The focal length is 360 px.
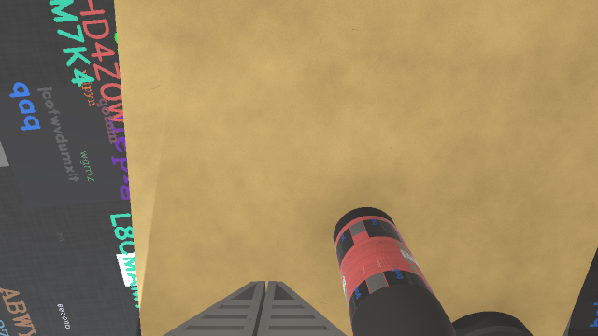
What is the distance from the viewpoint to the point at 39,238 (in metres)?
0.28

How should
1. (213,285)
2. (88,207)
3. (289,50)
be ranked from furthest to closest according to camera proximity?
(213,285)
(88,207)
(289,50)

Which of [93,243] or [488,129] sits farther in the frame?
[93,243]

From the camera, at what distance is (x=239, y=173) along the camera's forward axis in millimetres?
265

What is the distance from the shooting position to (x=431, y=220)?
0.28 metres

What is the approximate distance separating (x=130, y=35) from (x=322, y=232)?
19.5cm

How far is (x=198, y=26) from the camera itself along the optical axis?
0.761 feet

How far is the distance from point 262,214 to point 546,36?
0.762 feet

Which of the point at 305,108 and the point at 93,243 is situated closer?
the point at 305,108

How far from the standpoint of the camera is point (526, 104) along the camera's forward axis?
0.25 metres

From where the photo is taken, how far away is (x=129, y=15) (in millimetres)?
229

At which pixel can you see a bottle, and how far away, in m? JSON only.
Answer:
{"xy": [384, 279], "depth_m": 0.191}

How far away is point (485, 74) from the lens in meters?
0.24

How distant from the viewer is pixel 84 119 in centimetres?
25.0

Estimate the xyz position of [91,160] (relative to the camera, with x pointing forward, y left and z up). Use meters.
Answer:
(0.260, 0.152, 0.006)

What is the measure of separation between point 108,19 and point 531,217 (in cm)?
33.8

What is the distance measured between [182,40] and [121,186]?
117 millimetres

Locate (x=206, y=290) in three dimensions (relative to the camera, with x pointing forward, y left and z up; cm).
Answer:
(29.8, 7.8, -10.3)
